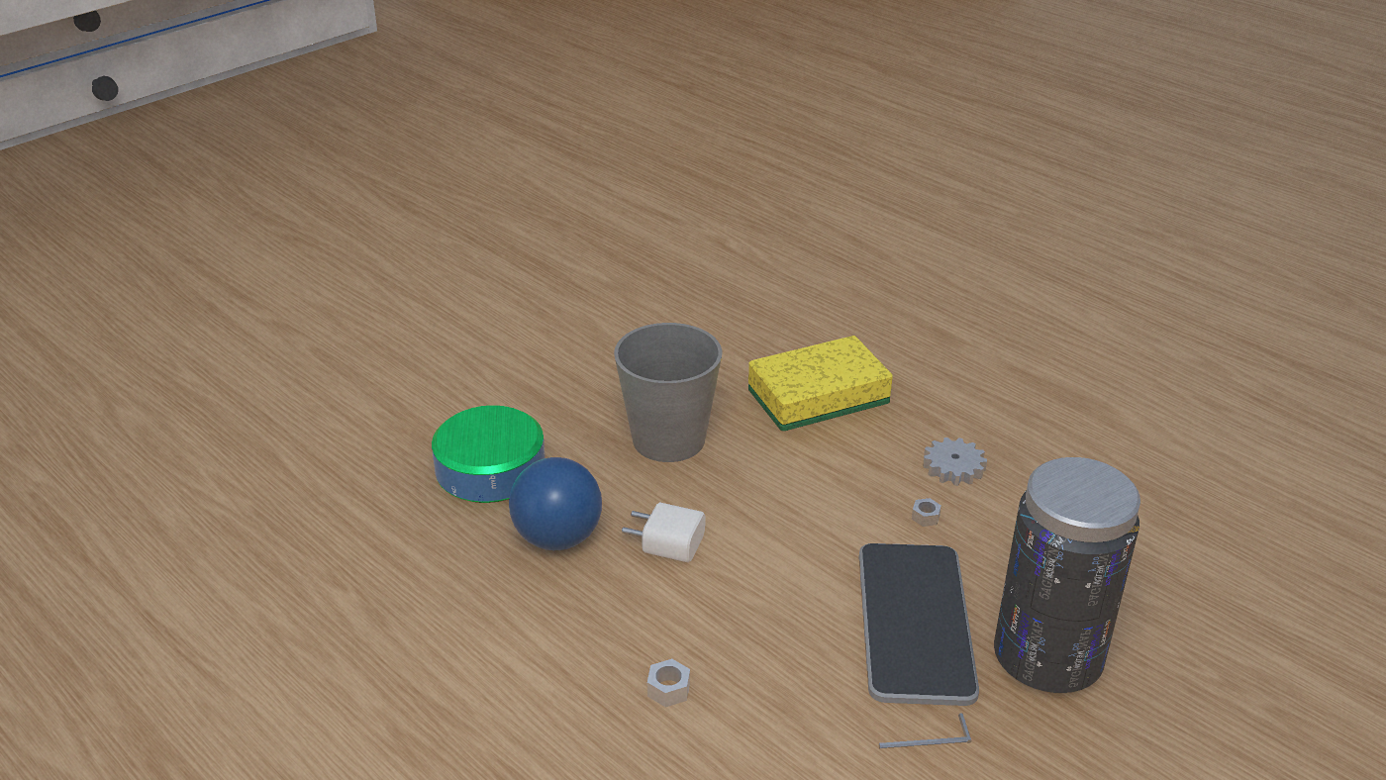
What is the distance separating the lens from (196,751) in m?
0.859

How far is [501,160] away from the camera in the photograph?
1.518m

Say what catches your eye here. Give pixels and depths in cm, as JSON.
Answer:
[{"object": "phone", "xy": [916, 626], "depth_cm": 93.7}, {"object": "hex key", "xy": [933, 741], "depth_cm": 86.3}]

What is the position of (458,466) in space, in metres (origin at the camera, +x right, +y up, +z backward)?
(-0.174, -0.057, -1.034)

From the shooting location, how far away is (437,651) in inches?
36.52

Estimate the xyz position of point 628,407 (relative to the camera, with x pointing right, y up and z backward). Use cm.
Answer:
(-5.0, -1.3, -107.5)

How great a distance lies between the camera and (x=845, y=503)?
3.454 feet

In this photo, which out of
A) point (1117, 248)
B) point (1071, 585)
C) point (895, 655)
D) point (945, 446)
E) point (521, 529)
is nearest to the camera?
point (1071, 585)

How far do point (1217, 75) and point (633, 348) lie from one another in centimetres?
99.5

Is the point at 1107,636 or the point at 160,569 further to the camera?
the point at 160,569

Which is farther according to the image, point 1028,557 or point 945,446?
point 945,446

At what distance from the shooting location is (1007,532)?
3.369 ft

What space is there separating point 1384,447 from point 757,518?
511 millimetres

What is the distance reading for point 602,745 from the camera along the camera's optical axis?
0.864m

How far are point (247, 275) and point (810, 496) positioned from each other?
605 mm

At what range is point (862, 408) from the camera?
1146 mm

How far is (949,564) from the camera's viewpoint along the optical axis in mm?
986

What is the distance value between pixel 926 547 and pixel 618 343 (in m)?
0.280
